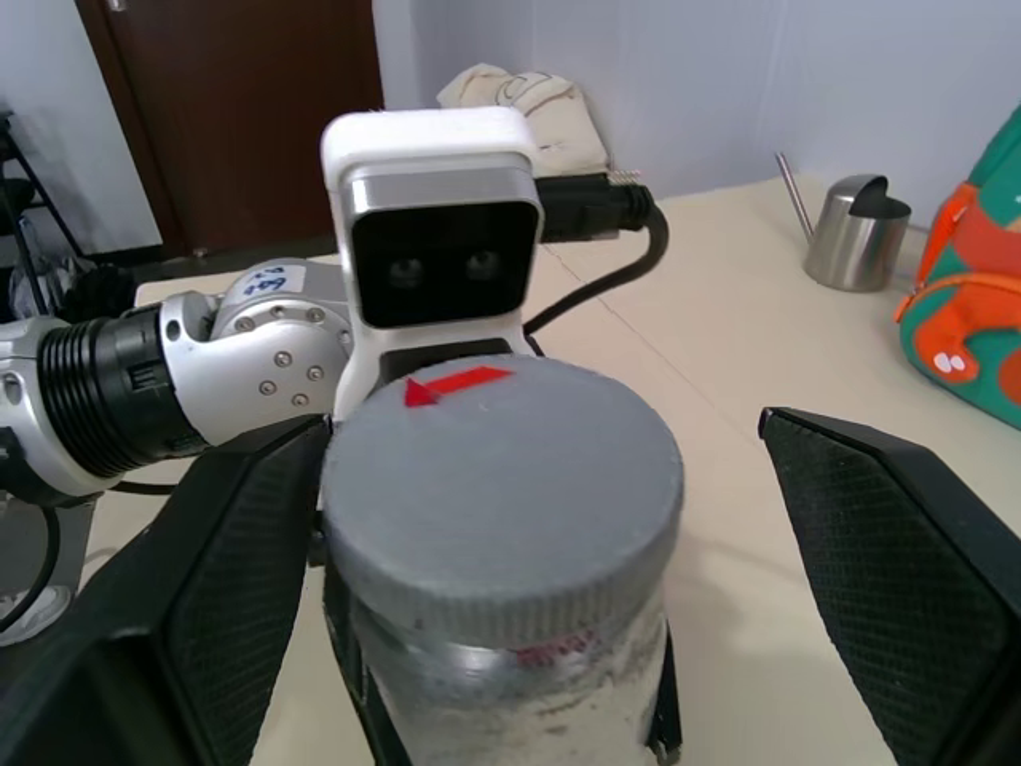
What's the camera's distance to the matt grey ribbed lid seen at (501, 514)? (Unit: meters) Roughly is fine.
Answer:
0.07 meters
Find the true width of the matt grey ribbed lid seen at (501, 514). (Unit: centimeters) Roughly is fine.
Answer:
4 centimeters
